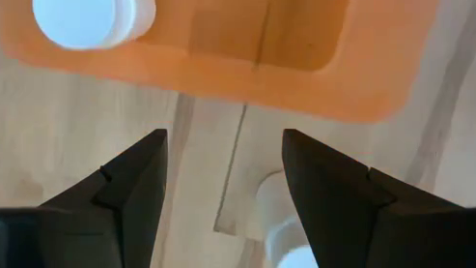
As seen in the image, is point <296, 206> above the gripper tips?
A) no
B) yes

A)

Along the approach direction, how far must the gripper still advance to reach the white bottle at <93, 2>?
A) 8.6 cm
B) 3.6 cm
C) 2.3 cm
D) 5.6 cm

B)

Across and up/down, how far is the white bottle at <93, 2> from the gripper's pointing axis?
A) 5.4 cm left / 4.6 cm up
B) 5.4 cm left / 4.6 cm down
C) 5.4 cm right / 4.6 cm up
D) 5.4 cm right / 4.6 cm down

A)

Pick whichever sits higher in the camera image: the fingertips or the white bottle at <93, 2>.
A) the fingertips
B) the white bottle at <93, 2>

B)

